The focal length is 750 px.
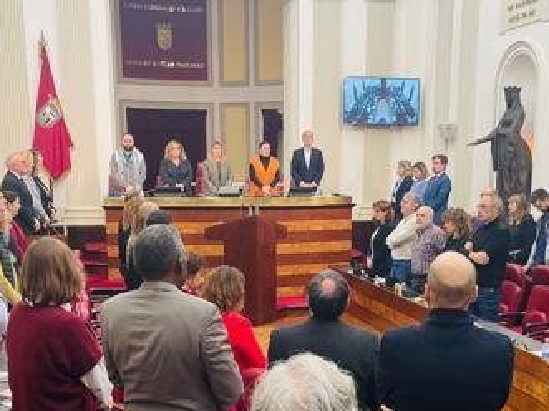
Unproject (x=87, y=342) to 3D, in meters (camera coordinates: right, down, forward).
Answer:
(-0.59, 0.44, 2.40)

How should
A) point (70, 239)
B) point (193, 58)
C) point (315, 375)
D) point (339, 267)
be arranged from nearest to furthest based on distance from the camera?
1. point (315, 375)
2. point (339, 267)
3. point (70, 239)
4. point (193, 58)

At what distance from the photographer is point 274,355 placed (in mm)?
2567

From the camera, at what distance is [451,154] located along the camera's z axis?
10589 mm

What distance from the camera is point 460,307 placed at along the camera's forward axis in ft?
6.84

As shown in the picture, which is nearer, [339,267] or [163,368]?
[163,368]

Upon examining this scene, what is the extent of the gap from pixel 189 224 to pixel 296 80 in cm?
385

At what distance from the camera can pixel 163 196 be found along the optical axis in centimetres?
842

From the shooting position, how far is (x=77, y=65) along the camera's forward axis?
1023cm

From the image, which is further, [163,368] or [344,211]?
[344,211]

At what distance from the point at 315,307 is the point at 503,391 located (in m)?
0.73

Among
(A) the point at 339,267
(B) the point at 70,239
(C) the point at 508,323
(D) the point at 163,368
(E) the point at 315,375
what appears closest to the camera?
(E) the point at 315,375

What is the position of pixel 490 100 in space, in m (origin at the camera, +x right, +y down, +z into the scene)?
(2.76, -1.34, 9.56)

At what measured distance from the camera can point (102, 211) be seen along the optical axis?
10.4 meters

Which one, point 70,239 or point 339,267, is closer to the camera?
point 339,267

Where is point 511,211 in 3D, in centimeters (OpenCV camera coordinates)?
(202, 5, 628)

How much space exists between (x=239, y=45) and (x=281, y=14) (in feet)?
3.03

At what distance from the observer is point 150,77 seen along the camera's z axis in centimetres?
1368

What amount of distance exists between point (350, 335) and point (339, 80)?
8871mm

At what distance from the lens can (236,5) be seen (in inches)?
536

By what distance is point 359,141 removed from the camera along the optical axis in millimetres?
11157

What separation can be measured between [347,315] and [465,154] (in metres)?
3.93

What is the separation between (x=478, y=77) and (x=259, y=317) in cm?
459
